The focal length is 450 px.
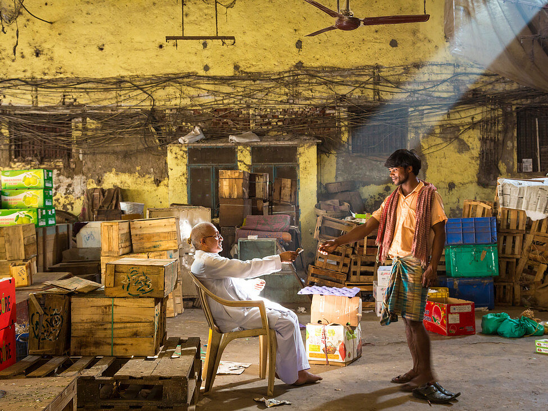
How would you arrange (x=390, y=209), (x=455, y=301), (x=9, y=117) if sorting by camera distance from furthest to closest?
(x=9, y=117) > (x=455, y=301) > (x=390, y=209)

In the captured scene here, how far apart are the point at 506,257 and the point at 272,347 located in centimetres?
535

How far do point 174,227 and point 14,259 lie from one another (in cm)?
211

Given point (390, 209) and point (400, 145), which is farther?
point (400, 145)

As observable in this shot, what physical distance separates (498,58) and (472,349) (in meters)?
4.60

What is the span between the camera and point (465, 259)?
710 centimetres

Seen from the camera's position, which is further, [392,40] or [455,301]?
[392,40]

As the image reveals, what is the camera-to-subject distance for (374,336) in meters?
5.64

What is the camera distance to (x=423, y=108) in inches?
426

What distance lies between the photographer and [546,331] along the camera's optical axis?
5588mm

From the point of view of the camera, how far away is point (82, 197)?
10.7 meters

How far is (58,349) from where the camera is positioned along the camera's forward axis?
3206mm

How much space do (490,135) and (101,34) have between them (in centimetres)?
955

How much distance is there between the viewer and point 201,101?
10.8 meters

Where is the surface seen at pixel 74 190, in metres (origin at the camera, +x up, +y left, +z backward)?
(0.36, 4.72, -10.70)

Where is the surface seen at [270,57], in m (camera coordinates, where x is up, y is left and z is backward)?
(3.56, 0.09, -10.85)

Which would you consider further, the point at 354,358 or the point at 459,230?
the point at 459,230

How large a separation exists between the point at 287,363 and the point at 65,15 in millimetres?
10466

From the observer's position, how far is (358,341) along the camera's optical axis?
4756mm

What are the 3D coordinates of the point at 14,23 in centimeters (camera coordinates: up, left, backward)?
(432, 616, -1071)

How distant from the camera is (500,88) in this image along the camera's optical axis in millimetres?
10721

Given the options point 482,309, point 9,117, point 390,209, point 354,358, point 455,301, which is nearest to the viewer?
point 390,209

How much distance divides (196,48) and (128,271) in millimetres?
8696
